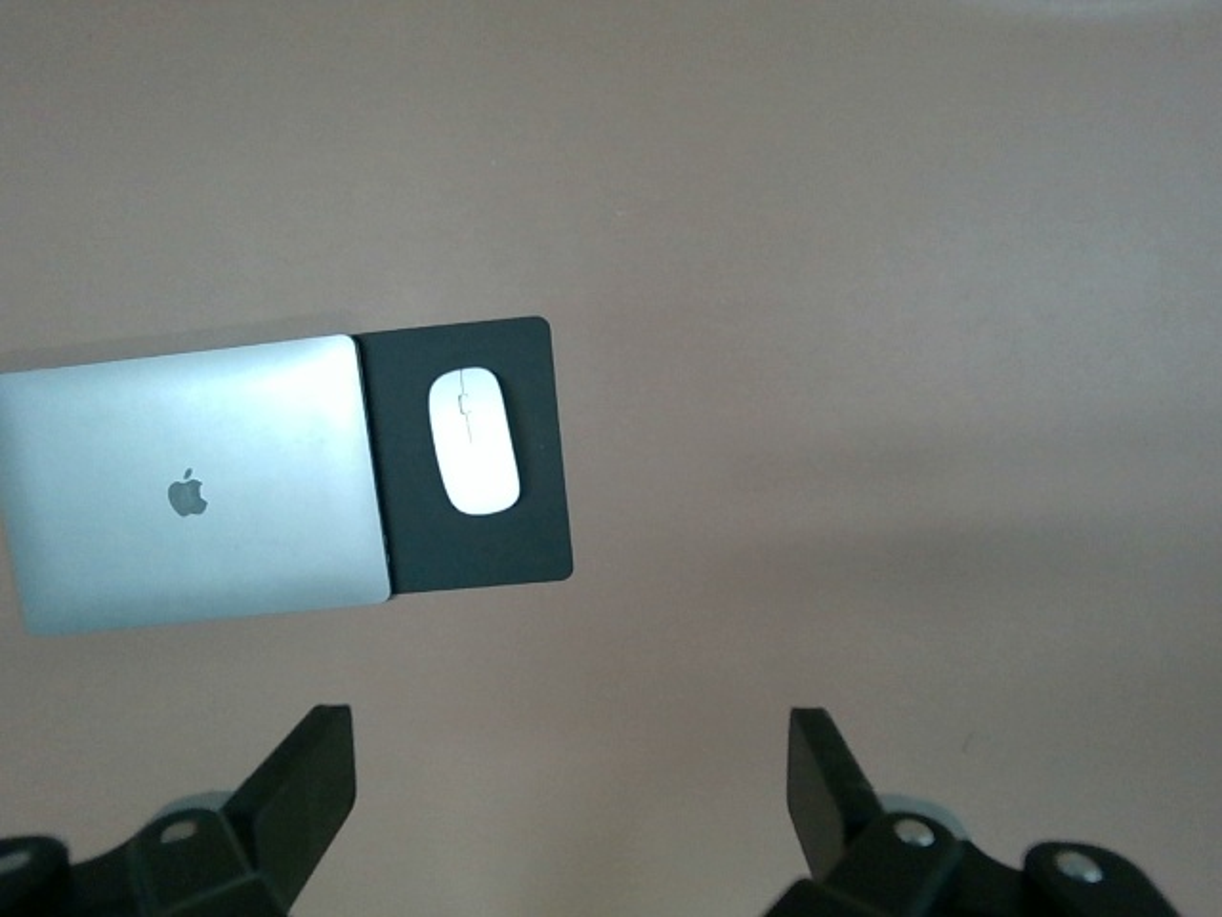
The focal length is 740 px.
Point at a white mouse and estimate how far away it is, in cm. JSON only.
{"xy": [470, 442], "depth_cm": 56.8}
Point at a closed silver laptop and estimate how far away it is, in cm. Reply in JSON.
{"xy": [191, 490], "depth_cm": 57.9}
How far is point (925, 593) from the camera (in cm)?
58.9
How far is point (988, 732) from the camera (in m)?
0.60
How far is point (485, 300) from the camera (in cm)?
57.1
